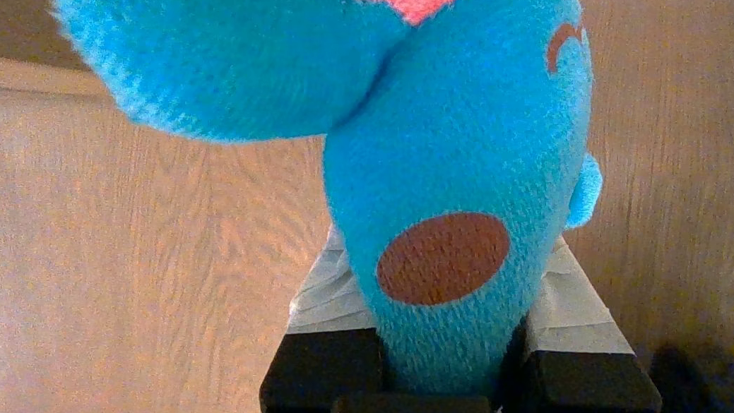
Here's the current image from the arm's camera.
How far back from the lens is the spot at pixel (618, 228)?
22.4 in
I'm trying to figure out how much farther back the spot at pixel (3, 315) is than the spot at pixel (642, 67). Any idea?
4.8 in
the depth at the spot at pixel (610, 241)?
22.6 in
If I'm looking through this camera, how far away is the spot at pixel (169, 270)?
24.6 in
